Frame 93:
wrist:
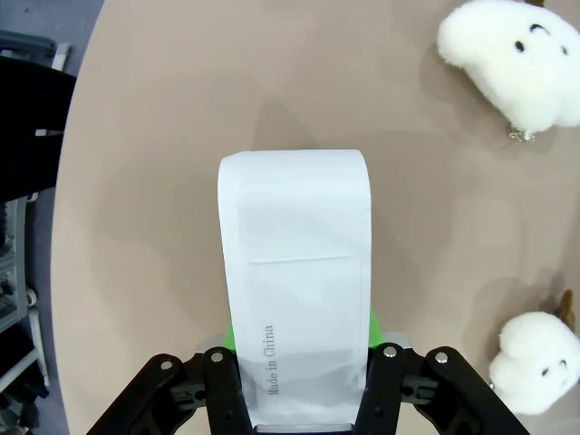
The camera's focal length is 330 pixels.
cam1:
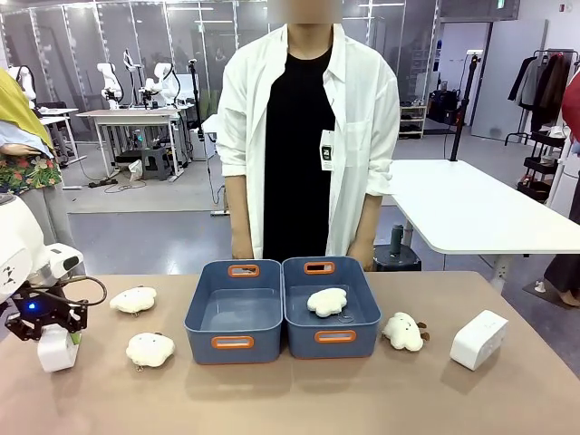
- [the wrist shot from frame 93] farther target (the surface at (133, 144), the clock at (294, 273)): the surface at (133, 144)
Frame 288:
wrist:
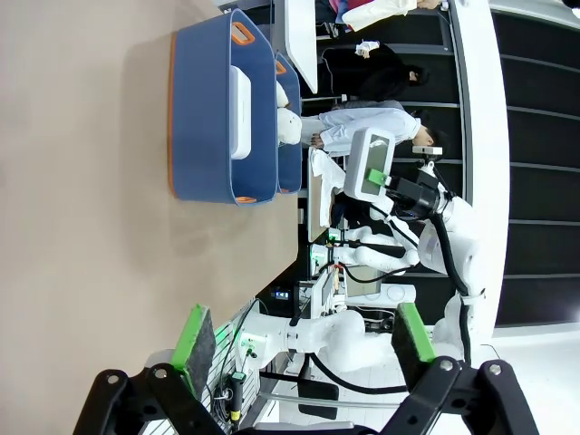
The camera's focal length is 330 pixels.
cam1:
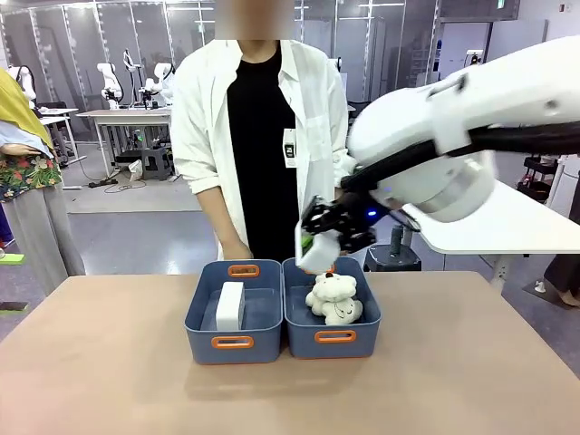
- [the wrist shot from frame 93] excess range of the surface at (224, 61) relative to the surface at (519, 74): 33 mm
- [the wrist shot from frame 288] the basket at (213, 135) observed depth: 386 mm
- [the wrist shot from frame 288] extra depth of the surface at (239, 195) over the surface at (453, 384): 497 mm
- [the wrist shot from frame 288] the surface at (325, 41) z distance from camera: 4464 mm
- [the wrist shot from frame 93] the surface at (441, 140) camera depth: 167 mm
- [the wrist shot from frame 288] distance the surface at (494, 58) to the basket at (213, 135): 5154 mm
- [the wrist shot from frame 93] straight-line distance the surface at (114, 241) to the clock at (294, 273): 135 mm
